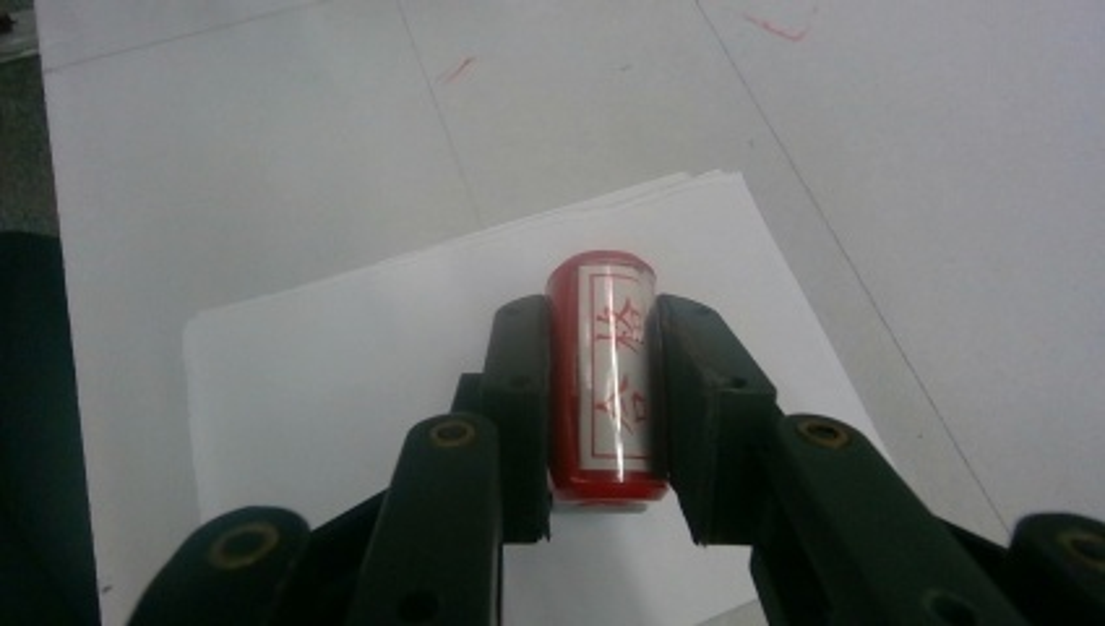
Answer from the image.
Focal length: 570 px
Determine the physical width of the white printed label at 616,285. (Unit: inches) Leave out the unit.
0.4

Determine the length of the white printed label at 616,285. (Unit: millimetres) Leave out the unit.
35

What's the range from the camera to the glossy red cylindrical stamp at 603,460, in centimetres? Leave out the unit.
8.7

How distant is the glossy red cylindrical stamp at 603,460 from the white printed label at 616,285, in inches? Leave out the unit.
1.2

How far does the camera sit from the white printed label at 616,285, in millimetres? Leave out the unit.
98

